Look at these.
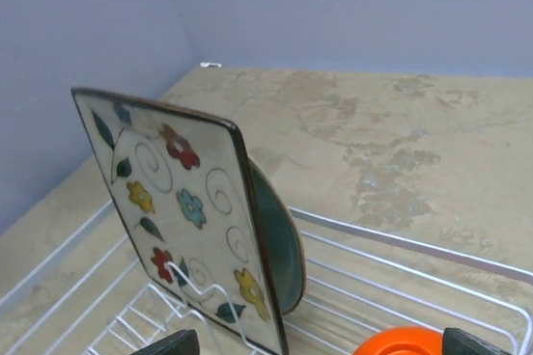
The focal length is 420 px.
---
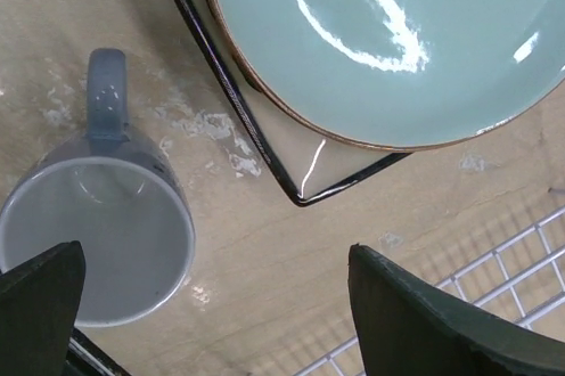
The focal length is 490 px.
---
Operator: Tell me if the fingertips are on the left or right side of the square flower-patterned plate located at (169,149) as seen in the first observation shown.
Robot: right
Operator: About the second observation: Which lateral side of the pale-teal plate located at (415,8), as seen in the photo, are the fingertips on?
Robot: left
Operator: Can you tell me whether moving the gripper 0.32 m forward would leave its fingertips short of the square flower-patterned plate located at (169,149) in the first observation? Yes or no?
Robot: No
